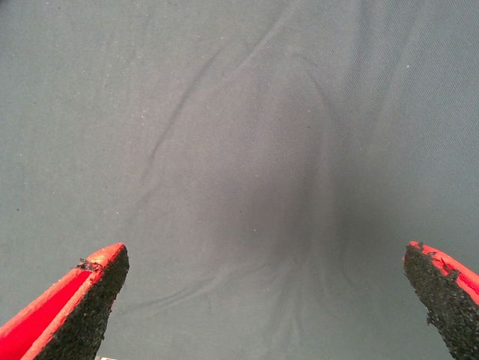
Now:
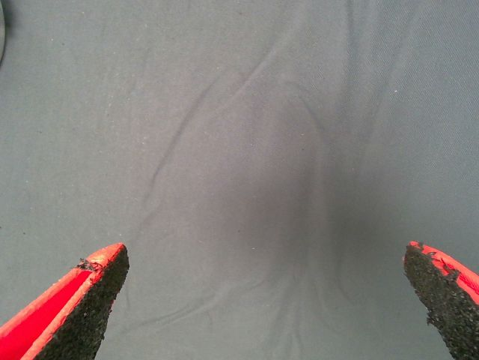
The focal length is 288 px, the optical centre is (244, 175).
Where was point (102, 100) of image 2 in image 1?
[99, 70]
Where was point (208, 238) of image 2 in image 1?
[208, 219]
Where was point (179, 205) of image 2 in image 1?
[178, 183]
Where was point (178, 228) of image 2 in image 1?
[177, 207]
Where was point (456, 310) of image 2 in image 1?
on the gripper
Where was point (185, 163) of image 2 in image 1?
[185, 139]
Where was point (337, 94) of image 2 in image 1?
[346, 68]
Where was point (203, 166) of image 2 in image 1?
[205, 142]
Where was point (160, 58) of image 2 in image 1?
[161, 26]
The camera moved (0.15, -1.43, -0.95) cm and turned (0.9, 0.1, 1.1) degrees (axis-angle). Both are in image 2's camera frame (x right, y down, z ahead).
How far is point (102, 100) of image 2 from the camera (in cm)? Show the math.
Same point in image 1: (99, 70)
Lens distortion: small
With the camera's turn undone = (99, 70) rotated by (-0.9, -0.1, -1.1) degrees = (97, 78)
Shift in y = 78 − 100 = -22 px
Pixels from centre = 78 − 175 = -97 px
Depth = (focal length × move down − pixels from centre × move ahead) / shift = (288 × (-1.43) − (-97) × (-0.95)) / (-22) = (-411.84 − 92.15) / (-22) = -503.99 / (-22) = 22.9 cm
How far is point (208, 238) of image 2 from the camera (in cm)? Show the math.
Same point in image 1: (208, 219)
Lens distortion: small
With the camera's turn undone = (208, 219) rotated by (-0.9, -0.1, -1.1) degrees = (208, 224)
Shift in y = 224 − 238 = -14 px
Pixels from centre = 224 − 175 = 49 px
Depth = (focal length × move down − pixels from centre × move ahead) / shift = (288 × (-1.43) − 49 × (-0.95)) / (-14) = (-411.84 − (-46.55)) / (-14) = -365.29 / (-14) = 26.1 cm
